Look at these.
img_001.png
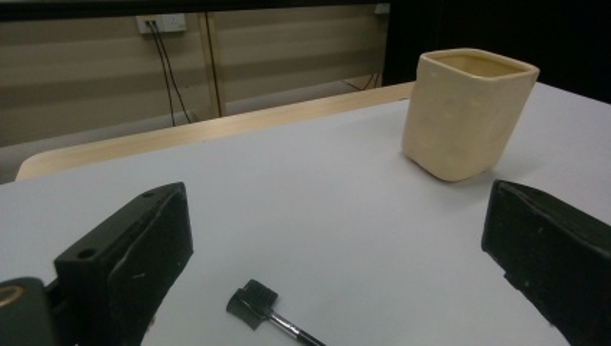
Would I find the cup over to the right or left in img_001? right
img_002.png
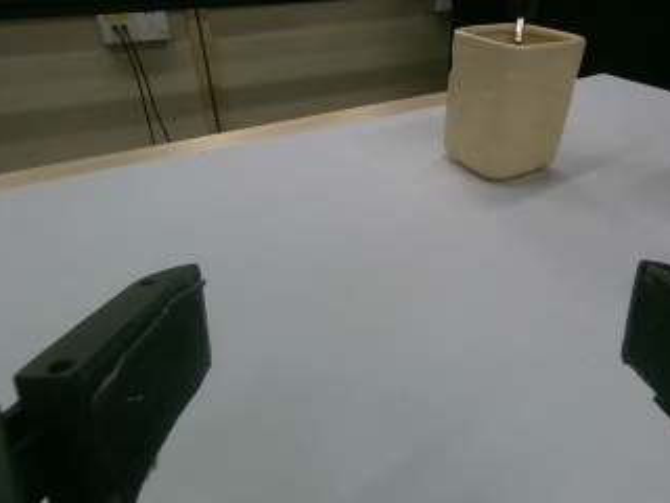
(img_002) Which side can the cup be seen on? right
